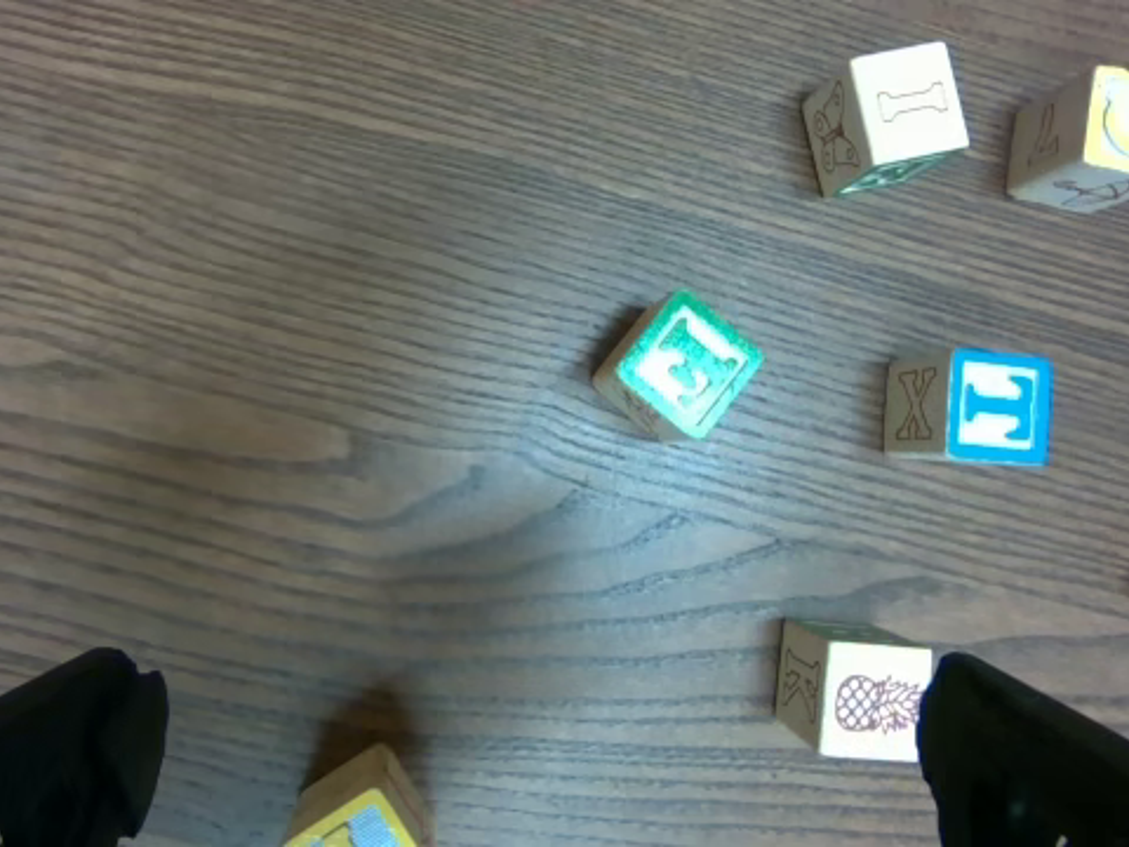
<question>If I'm looking through this camera, how far away is the blue-faced cube at (965,396), in millimeters?</question>
<answer>About 209 mm</answer>
<question>Depth estimate for the green-faced cube at (671,377), please. Report lengths in millimeters.</question>
<answer>About 202 mm</answer>
<question>the green-faced cube at (671,377), width
Report lengths in millimeters.</question>
<answer>About 32 mm</answer>
<question>I'd like to know the width of the blue-faced cube at (965,396). Report lengths in millimeters.</question>
<answer>About 30 mm</answer>
